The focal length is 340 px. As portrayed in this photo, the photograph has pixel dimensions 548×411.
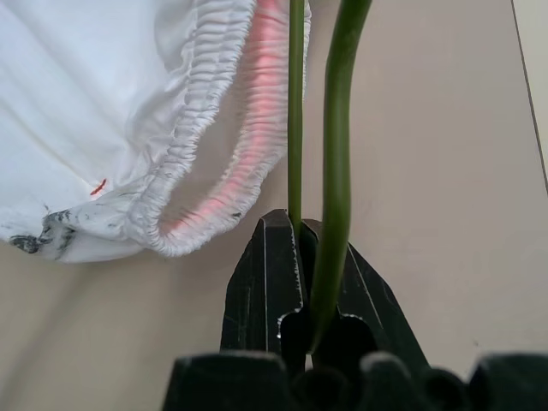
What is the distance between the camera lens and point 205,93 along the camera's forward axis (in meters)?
0.101

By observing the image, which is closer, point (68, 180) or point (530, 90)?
point (68, 180)

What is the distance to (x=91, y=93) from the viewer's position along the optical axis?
0.137 m

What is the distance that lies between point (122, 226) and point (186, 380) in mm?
71

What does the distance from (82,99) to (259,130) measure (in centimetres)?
7.6

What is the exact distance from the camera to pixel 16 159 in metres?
0.125

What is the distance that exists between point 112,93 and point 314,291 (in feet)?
0.398

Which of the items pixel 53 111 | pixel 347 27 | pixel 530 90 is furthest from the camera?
pixel 530 90

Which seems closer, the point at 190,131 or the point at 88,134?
the point at 190,131

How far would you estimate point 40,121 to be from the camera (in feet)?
0.430

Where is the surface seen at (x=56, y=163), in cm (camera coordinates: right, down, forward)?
(-8.1, -1.5, 12.8)

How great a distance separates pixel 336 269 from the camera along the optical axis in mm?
60

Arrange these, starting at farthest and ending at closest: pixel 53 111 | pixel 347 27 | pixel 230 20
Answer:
pixel 53 111 → pixel 230 20 → pixel 347 27

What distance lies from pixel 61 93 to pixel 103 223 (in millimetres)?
65

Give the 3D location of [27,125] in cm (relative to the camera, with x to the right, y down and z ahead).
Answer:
(-9.3, -3.0, 12.9)

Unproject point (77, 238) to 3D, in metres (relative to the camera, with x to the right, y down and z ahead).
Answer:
(-0.065, 0.012, 0.115)

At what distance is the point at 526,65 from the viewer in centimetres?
19.6

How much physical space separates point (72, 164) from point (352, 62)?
4.58 inches

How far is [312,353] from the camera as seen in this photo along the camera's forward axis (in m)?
0.063

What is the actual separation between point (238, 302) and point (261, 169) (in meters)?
0.063

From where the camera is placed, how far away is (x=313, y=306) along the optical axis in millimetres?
61

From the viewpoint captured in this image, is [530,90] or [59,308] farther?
[530,90]

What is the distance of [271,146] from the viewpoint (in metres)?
0.117
